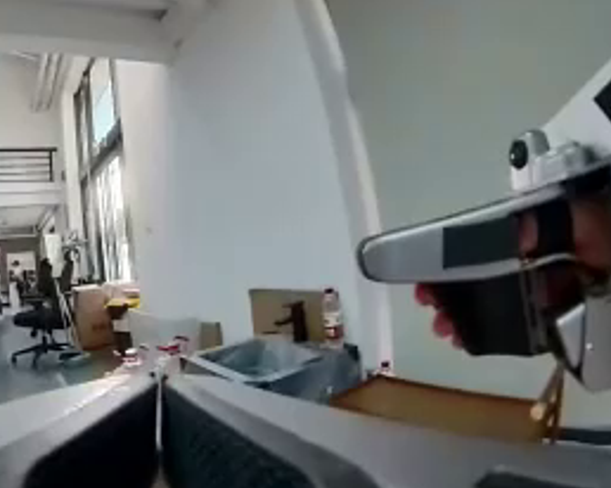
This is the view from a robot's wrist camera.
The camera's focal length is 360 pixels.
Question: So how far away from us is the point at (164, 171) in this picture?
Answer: Around 2.61 m

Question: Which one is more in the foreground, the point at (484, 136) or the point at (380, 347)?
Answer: The point at (484, 136)

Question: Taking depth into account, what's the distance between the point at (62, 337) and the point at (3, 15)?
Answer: Around 3.28 m

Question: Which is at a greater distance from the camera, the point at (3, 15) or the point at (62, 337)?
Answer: The point at (62, 337)

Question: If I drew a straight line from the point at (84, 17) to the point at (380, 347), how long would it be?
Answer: Around 2.52 m

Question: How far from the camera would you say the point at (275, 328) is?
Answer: Around 1.86 m

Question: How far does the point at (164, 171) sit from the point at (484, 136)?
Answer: Around 2.18 m

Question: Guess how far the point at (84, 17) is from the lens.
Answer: Around 1.71 m

